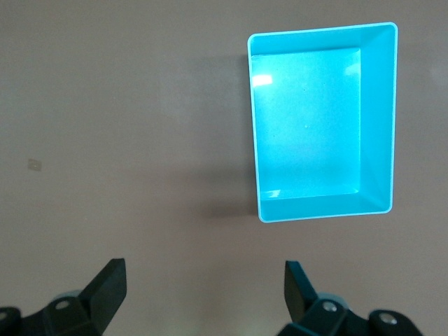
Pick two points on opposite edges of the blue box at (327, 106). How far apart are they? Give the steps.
True size ≈ 31.8 cm
Opposite edges: (322, 28), (334, 216)
Size in pixels = √((334 − 322)² + (216 − 28)²) = 188 px
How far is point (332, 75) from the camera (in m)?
0.534
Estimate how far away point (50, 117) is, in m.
0.551
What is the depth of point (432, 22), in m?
0.515
